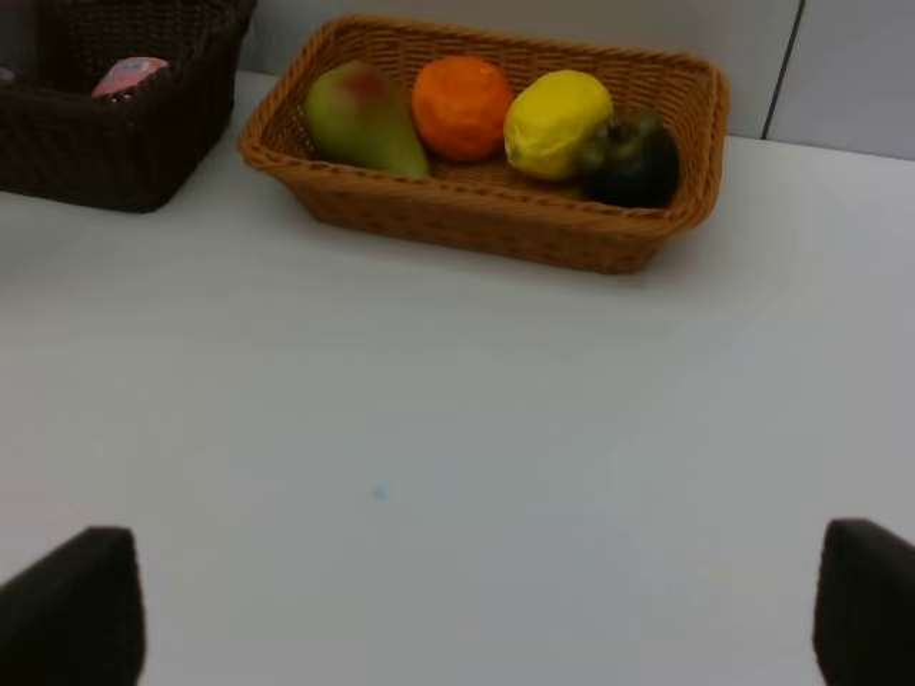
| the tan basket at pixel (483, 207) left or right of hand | right |
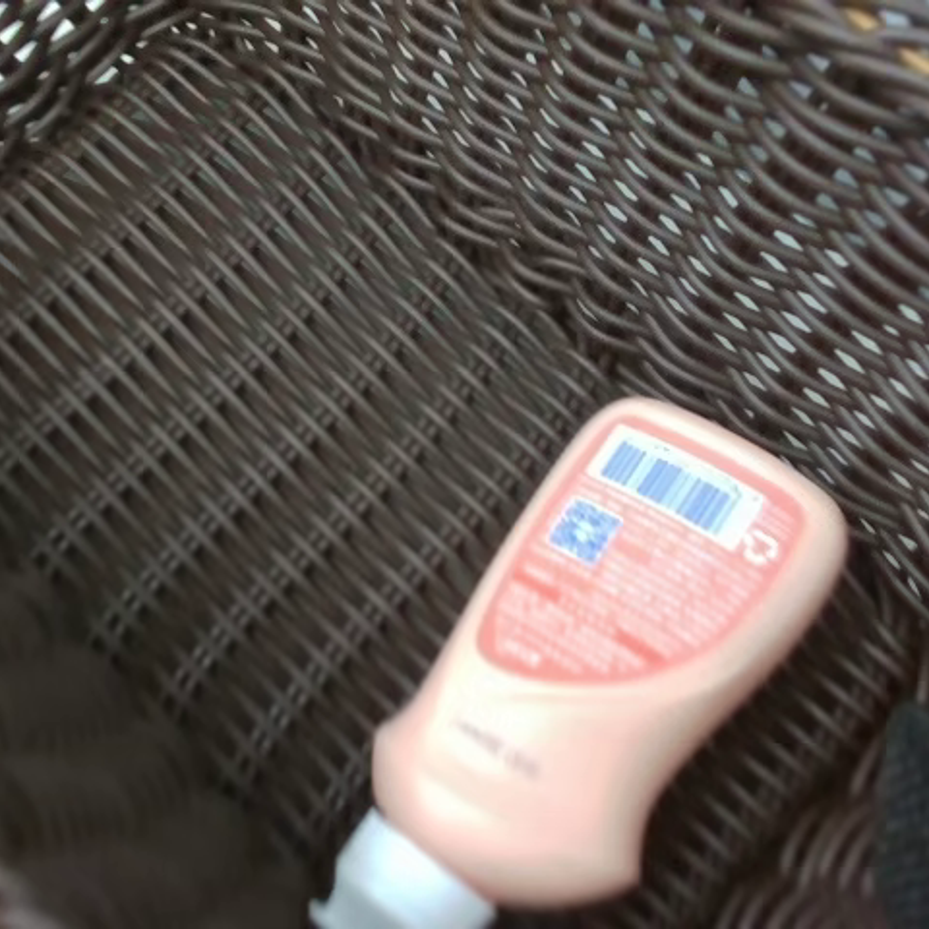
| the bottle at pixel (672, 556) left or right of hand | right |
